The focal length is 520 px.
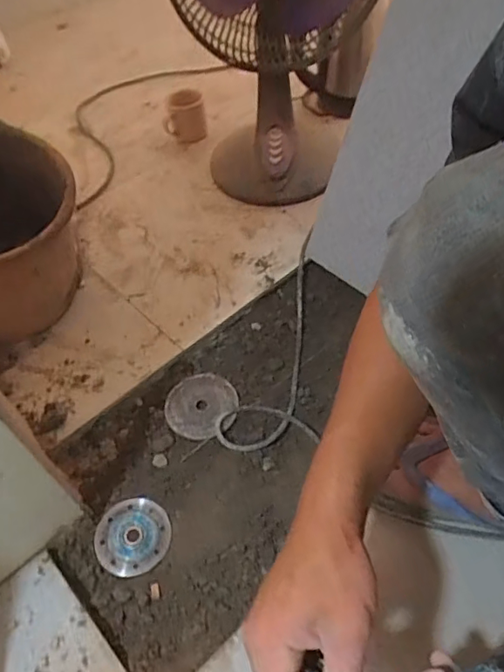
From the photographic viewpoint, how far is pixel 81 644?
52.2 centimetres

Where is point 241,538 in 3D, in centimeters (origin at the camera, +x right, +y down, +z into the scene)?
(-1.2, 23.5, 60.7)

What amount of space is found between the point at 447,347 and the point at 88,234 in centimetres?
81.3

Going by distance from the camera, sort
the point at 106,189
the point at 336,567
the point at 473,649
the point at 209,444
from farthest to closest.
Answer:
1. the point at 106,189
2. the point at 209,444
3. the point at 473,649
4. the point at 336,567

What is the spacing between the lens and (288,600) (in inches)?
12.27

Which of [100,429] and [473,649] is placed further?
[100,429]

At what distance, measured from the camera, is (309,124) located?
39.45 inches

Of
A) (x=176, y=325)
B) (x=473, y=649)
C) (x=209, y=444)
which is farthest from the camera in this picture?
(x=176, y=325)

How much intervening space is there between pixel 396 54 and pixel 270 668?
0.612 m

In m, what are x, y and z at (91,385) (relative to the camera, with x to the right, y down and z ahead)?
(-0.222, 0.068, 0.724)

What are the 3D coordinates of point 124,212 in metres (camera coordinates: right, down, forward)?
(-0.227, -0.220, 0.932)

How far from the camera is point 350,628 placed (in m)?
0.300

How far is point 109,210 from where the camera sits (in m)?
0.938

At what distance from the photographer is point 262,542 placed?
595mm

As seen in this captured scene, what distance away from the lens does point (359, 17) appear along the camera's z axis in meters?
0.774

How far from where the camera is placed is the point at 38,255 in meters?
0.633

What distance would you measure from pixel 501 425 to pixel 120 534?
1.624 ft

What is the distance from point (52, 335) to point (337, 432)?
54.5 cm

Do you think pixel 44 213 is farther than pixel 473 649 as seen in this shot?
Yes

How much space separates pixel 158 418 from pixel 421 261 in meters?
0.565

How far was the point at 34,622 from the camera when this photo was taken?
0.536 m

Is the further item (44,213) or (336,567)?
(44,213)

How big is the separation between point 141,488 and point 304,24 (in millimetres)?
699
